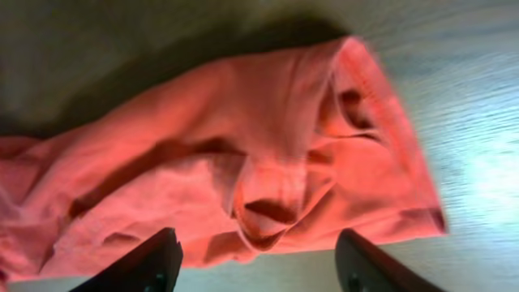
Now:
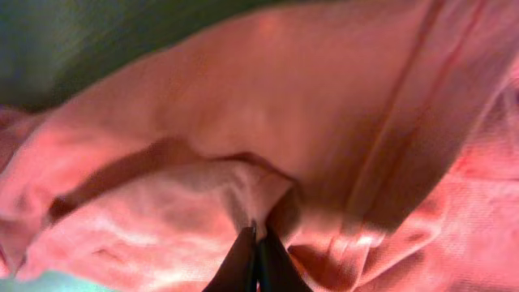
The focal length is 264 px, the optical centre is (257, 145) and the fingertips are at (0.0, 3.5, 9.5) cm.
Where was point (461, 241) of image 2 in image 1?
[351, 181]
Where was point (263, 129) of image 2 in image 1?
[228, 126]
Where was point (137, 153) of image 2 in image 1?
[142, 155]
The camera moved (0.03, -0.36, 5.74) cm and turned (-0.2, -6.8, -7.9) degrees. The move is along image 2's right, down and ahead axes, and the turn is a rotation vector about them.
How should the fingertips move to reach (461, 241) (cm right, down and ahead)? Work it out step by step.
Match in image 1: (351, 181)
Lens distortion: small
Corrected for the turn = (351, 181) rotated by (0.2, 6.8, 7.9) degrees = (382, 197)
Parallax in x = 382 - 461 = -79 px
Pixels from centre = 382 - 257 = 125 px
Depth = (focal length × move right - pixels from centre × move ahead) / parallax = (264 × 0.03 - 125 × 5.74) / (-79) = (7.92 - 717.5) / (-79) = -709.58 / (-79) = 9.0 cm
Right of the camera = (x - centre x) × depth / focal length = (461 - 257) × 9.0 / 264 = 7.0 cm
Down from the camera = (y - centre y) × depth / focal length = (241 - 145) × 9.0 / 264 = 3.3 cm
Offset = (right, down, depth) - fingertips = (7.0, 3.3, 9.0) - (0.0, 3.5, 9.5) = (7.0, -0.2, -0.5) cm
Would closing now pinch that exact spot? no
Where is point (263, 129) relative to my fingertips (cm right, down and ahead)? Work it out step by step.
Match in image 1: (228, 126)
Lens distortion: small
Corrected for the turn = (228, 126) rotated by (0.2, 6.8, 7.9) degrees = (262, 124)
Parallax in y = 124 - 129 = -5 px, too small to triangulate
Depth ≈ 9.9 cm
Right of the camera = (x - centre x) × depth / focal length = (263 - 257) × 9.9 / 264 = 0.2 cm
Down from the camera = (y - centre y) × depth / focal length = (129 - 145) × 9.9 / 264 = -0.6 cm
Offset = (right, down, depth) - fingertips = (0.2, -0.6, 9.9) - (0.0, 3.5, 9.5) = (0.2, -4.1, 0.4) cm
Would closing now pinch that exact spot? no
